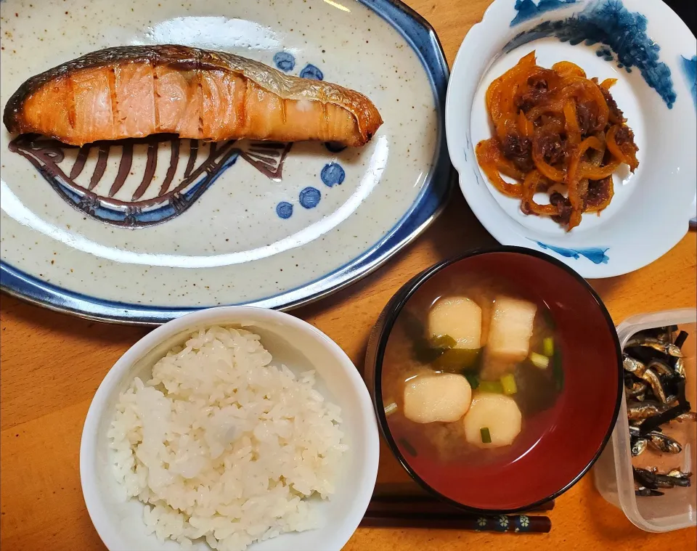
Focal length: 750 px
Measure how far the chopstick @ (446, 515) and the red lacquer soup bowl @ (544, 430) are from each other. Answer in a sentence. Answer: The distance separating the chopstick @ (446, 515) and the red lacquer soup bowl @ (544, 430) is roughly 64 mm.
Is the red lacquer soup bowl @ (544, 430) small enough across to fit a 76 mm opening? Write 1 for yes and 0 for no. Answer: 0
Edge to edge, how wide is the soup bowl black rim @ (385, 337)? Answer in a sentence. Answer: The width of the soup bowl black rim @ (385, 337) is 112 mm.
